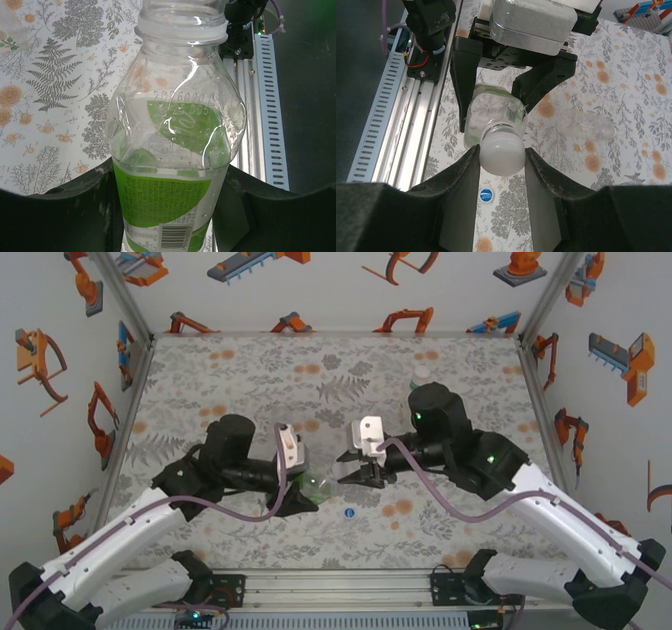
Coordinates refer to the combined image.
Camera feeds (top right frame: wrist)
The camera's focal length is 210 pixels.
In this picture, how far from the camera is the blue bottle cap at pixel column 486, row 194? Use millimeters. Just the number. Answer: 410
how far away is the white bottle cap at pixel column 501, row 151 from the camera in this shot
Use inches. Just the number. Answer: 5.5
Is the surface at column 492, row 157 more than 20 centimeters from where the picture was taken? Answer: No.
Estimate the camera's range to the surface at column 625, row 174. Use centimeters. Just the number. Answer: 51.0
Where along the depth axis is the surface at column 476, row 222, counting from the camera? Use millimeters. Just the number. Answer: 403
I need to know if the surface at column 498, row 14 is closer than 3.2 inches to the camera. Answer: No.
